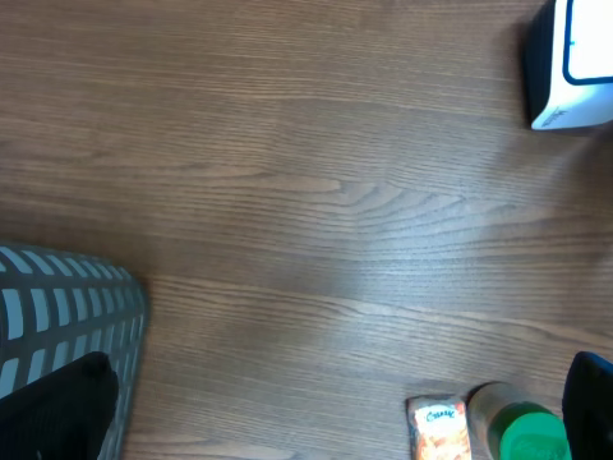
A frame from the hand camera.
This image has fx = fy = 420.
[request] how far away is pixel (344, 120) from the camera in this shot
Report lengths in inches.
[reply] around 17.7 inches
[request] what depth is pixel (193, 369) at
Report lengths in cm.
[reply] around 43.8 centimetres
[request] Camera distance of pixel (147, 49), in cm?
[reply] around 46.8 centimetres
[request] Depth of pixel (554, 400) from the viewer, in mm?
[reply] around 416 millimetres
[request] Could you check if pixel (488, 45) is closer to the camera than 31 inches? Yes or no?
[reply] yes
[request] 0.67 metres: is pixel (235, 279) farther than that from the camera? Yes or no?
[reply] no
